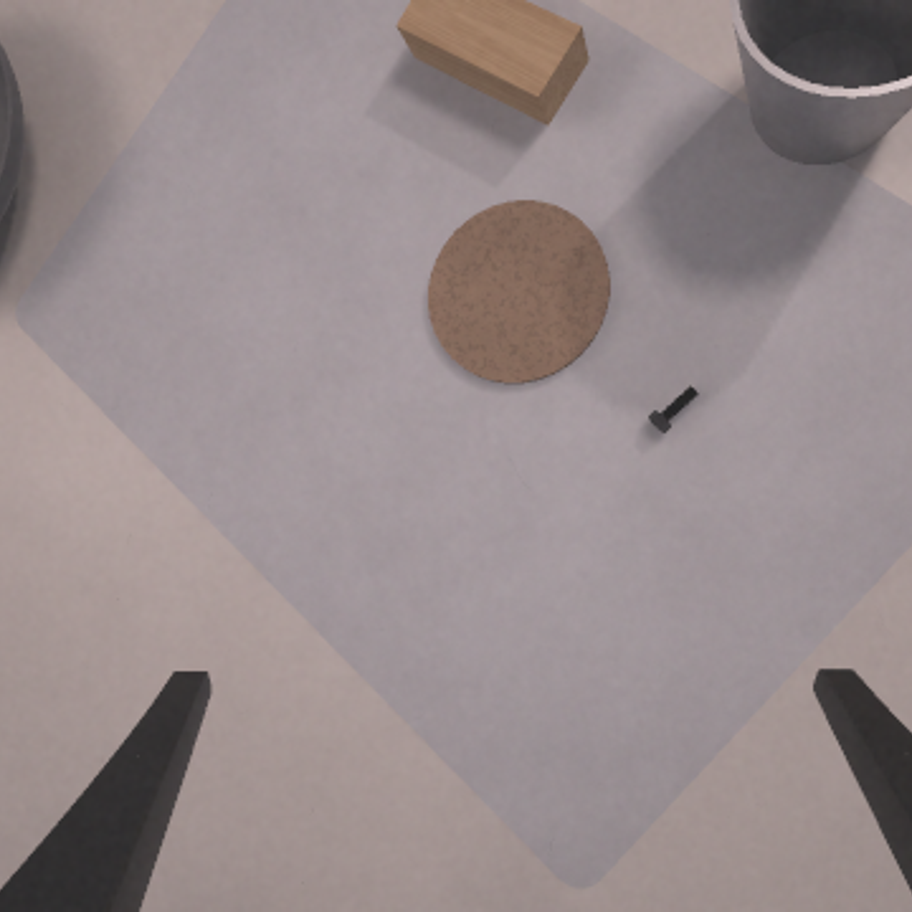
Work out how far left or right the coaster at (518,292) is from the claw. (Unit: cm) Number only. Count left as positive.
-2.0

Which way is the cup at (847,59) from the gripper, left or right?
right

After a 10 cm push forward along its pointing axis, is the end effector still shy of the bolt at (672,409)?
Yes.

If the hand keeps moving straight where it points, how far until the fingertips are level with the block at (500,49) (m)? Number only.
0.303

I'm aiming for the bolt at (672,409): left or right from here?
right

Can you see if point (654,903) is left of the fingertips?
No.

